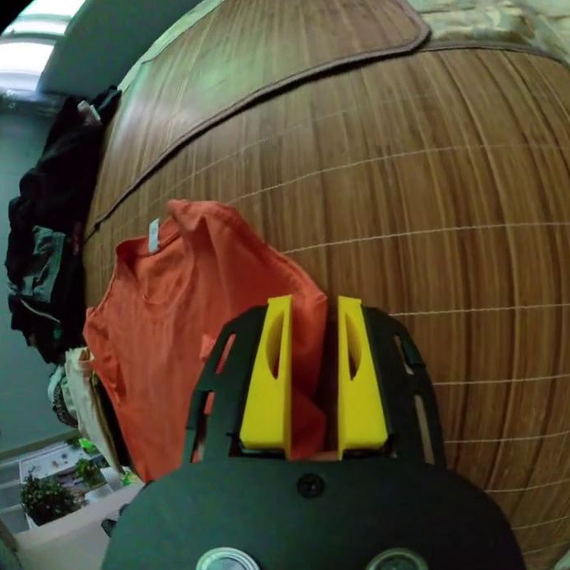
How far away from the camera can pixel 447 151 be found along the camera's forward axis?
0.133m

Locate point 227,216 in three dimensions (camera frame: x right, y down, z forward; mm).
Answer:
(-49, -58, 191)

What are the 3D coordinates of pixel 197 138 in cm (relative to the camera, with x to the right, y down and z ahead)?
(-12.4, -20.0, 27.6)

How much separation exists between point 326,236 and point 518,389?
19.5 cm

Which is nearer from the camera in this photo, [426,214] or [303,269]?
[426,214]

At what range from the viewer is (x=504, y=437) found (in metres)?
0.097

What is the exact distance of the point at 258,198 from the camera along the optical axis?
0.722 feet

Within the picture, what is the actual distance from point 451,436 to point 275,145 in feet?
1.004

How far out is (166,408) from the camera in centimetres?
30.9

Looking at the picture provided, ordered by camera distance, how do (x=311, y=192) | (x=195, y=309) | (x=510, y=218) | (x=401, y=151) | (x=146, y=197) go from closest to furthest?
(x=510, y=218), (x=401, y=151), (x=311, y=192), (x=195, y=309), (x=146, y=197)

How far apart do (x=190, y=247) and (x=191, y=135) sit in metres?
0.173

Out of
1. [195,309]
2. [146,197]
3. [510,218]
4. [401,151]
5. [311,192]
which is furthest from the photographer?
[146,197]

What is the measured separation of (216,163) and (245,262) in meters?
0.149

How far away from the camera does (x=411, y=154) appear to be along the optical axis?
0.148 meters

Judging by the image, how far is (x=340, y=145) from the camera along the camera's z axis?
0.587ft

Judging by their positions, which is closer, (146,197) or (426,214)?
(426,214)

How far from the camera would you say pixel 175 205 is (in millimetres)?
236

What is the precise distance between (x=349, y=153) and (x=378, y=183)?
39mm

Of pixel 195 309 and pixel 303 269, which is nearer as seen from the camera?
pixel 303 269

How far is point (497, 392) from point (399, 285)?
113mm

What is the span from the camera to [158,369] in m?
0.311

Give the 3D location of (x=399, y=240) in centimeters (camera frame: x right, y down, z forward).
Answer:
(8.3, -3.4, 15.4)

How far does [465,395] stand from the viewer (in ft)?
0.400
